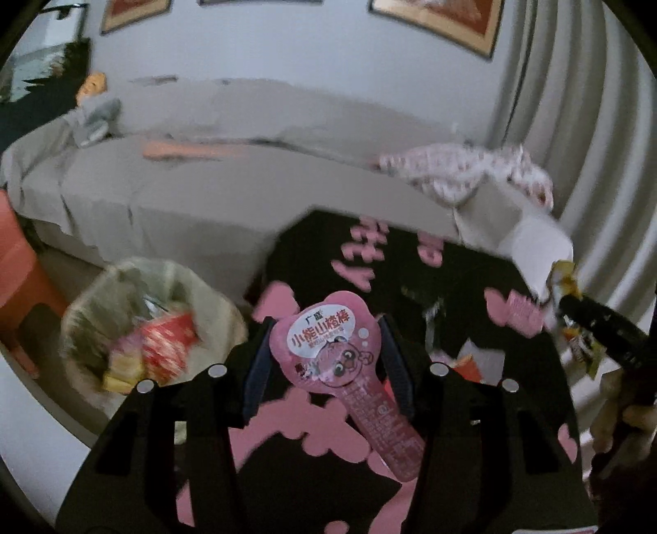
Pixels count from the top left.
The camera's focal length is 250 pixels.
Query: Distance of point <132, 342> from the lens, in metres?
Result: 0.251 metres.
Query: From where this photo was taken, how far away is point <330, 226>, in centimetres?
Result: 50.7 centimetres.
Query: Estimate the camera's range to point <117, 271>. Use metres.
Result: 0.262 metres.
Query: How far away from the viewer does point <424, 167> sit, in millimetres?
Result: 901 millimetres.
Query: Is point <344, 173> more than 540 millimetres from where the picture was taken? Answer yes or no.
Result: Yes.
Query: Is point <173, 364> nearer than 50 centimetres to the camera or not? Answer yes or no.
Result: Yes.
